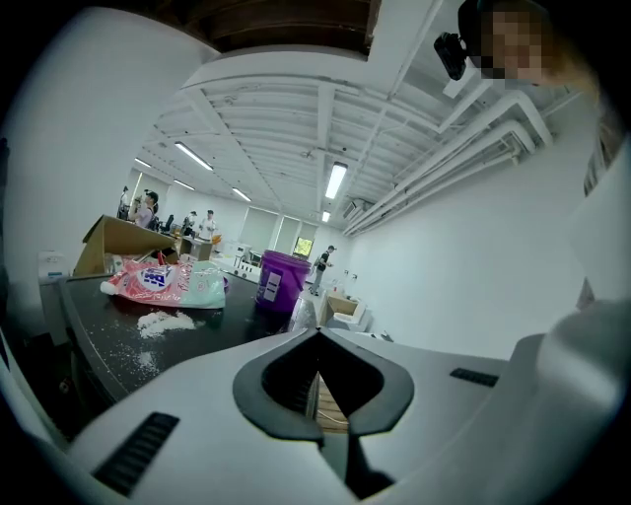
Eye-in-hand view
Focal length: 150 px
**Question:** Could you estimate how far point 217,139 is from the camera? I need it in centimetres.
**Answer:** Roughly 203.6 cm

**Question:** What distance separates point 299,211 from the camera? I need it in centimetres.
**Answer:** Roughly 429.3 cm

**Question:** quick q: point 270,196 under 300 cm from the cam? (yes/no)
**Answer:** No

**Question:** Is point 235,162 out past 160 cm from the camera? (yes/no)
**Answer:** Yes

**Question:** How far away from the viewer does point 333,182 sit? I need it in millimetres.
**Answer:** Roughly 2241 mm

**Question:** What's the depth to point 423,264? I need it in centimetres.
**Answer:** Roughly 161.4 cm

